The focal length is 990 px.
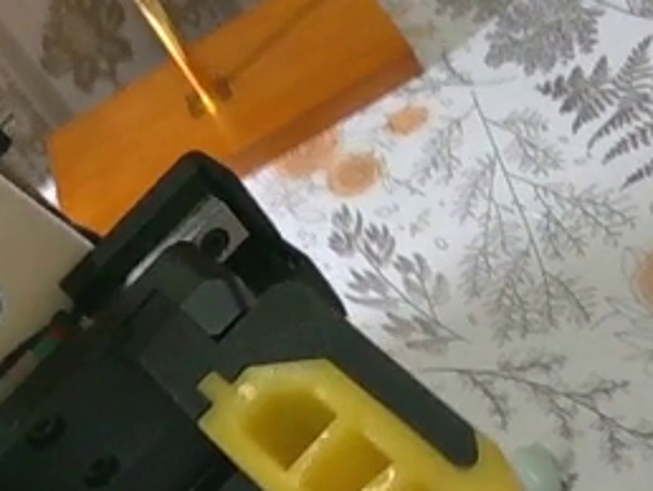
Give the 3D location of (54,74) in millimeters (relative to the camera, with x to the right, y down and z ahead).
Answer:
(-187, -117, 680)

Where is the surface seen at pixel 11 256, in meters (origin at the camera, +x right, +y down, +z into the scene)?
(-0.050, 0.002, 0.155)

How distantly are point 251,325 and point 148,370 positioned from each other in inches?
0.67

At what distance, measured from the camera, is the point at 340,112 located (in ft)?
1.753

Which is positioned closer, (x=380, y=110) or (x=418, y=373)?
(x=418, y=373)

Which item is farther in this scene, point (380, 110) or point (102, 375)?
point (380, 110)

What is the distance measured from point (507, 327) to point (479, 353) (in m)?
0.015

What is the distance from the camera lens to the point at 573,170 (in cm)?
44.7

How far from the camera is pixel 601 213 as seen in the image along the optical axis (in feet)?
1.399

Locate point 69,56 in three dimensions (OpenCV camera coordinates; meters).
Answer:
(-0.177, -0.129, 0.681)

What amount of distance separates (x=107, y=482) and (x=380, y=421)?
0.180 ft

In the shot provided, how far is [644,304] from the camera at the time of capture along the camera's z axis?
1.276ft

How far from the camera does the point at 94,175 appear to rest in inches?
22.56

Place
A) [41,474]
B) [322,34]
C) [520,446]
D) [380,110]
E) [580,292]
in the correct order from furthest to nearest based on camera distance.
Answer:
1. [322,34]
2. [380,110]
3. [580,292]
4. [520,446]
5. [41,474]

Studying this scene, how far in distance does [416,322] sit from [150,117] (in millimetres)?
238

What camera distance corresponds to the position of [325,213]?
1.627ft

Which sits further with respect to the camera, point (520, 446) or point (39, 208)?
point (520, 446)

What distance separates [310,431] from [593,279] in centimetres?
28.5

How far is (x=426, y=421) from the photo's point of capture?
13.5cm

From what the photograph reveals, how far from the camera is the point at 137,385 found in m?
0.159

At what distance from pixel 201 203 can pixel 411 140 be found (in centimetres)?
34.4

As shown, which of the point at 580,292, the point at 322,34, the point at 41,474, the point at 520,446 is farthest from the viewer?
the point at 322,34

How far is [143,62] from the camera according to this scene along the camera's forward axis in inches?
28.06
